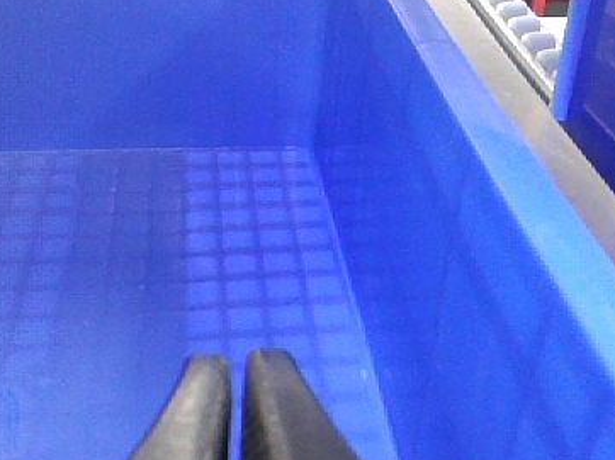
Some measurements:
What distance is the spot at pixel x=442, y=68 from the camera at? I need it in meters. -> Depth: 0.294 m.
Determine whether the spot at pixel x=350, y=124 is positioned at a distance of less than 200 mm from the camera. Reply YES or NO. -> NO.
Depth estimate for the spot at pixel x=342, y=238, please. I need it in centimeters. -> 45.5 cm from the camera.
